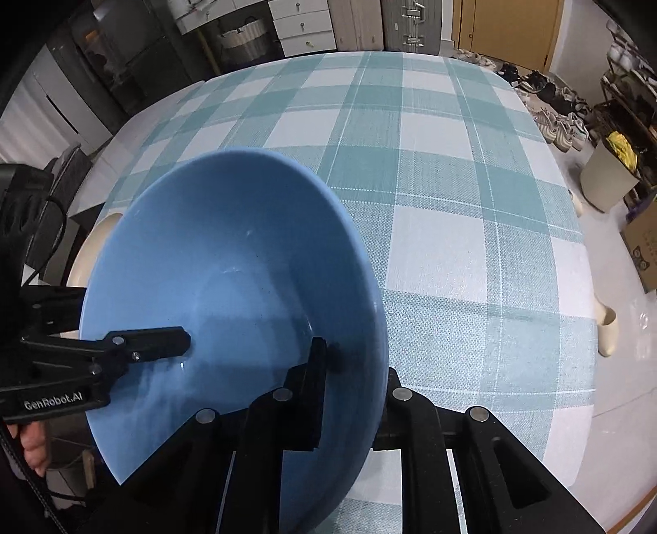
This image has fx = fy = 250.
(1) Guess how far the spot at 391,212 is from the lens. Answer in cm. Leave out the unit.
Solution: 20.3
(2) In this image, which is closer: the spot at 364,266 or the spot at 249,99?
Solution: spot at 364,266
(3) How far is the spot at 210,322 from where the picture was taken? Answer in cm. Leave out the unit.
Solution: 15.5
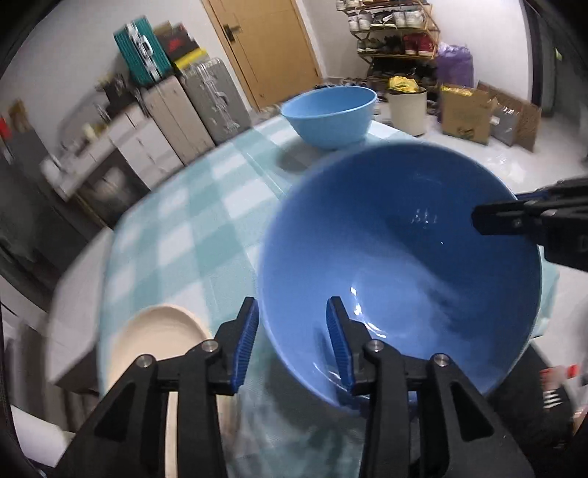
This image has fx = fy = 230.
(4) Guess how far the spot at 107,260 is from the lens. Answer in cm. Leave out the unit.
Solution: 42.0
(5) In this image, which is closer: the spot at 232,274 or the spot at 477,174?
Solution: spot at 477,174
(6) How far is the spot at 313,141 from where the picture was taken? Answer in cm. Leave out the unit.
Solution: 33.5
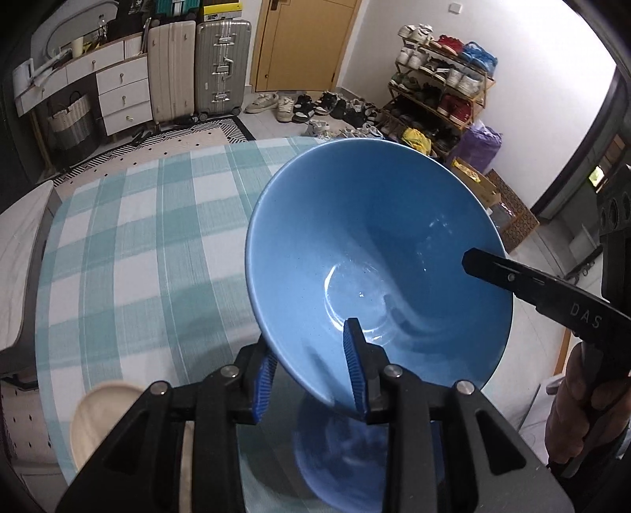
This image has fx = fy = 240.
(7) Guess how far the spot at 471,174 is from the lens. Answer in cm. Leave out the unit.
Solution: 106.2
(8) In this image, which is closer: the spot at 297,130 or the spot at 312,315?
Solution: spot at 312,315
(9) How far is the spot at 319,60 from where the picture was taken? Answer in cm. Leave out the unit.
Solution: 173.7
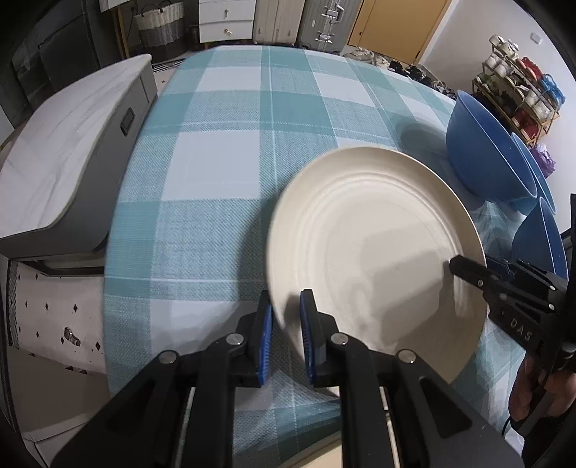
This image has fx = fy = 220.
(10) Guess how far the spot at 311,115 is from the lens. Answer in cm. Leave out the unit.
Solution: 20.4
(11) In this image, which is closer: the spot at 250,67 or the spot at 172,185?
Solution: spot at 172,185
(12) How far is the spot at 298,83 from where the picture was taken? Answer in cm. Leave out the unit.
Solution: 22.7
